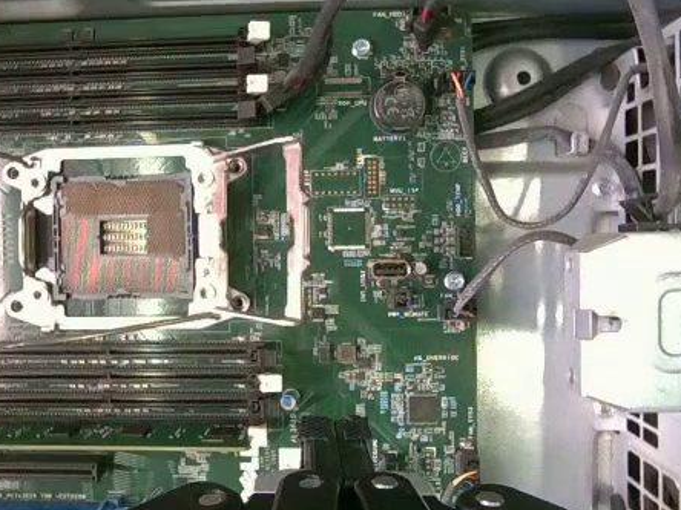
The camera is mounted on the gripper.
Query: I need the depth offset of the spot at [540, 72] relative to the spot at [667, 305], please. (Unit: inches) Digits only.
Result: 3.7
Query: Tell me the distance between the camera and the spot at [545, 251]. (Unit: inches) Digits only.
Result: 10.4
Query: What's the distance from my viewpoint to the spot at [444, 325] (inches)? Digits only.
Result: 9.8
Query: I want to know how far the spot at [114, 493] is from the camera. (Unit: inches) Digits only.
Result: 9.7
Query: Could you estimate how far the spot at [416, 213] is from the camera (inches)? Digits only.
Result: 9.7
